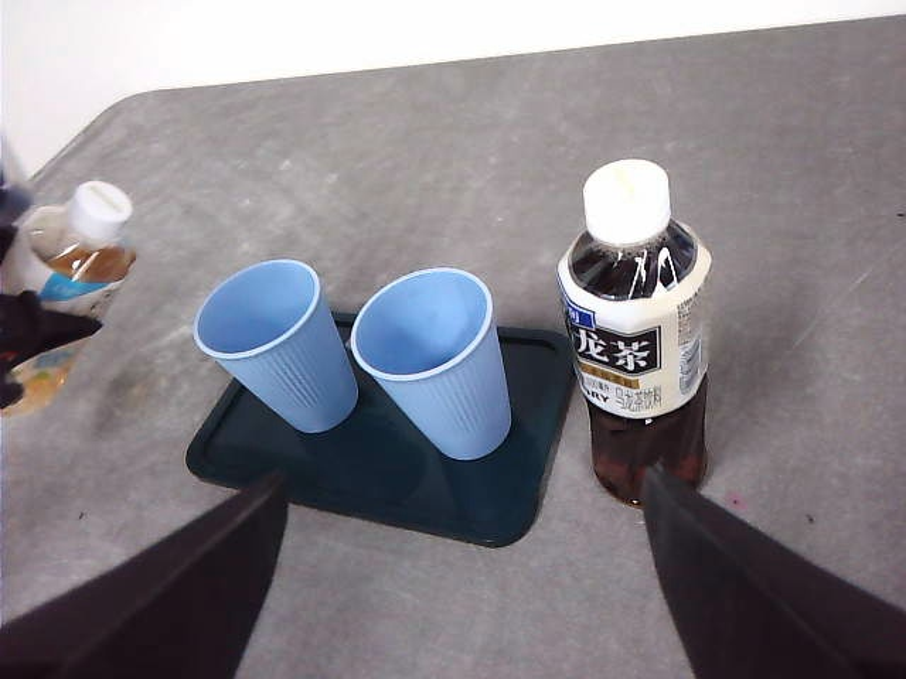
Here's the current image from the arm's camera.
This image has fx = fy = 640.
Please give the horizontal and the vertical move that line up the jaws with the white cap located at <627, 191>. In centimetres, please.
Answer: 5.8 centimetres right and 3.8 centimetres up in the tool frame.
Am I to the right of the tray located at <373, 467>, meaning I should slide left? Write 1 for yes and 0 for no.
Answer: 1
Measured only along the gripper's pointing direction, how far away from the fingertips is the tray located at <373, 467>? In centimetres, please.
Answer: Approximately 25.8 centimetres.
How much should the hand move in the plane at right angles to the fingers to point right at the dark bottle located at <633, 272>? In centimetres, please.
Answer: The offset is 6.4 centimetres right and 0.8 centimetres up.
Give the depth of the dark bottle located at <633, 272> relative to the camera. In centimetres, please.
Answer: 24.3 centimetres, roughly.
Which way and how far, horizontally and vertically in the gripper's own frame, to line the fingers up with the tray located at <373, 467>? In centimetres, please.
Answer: Aligning the claw with the tray located at <373, 467> in the gripper's own frame takes 6.1 centimetres left and 16.1 centimetres down.
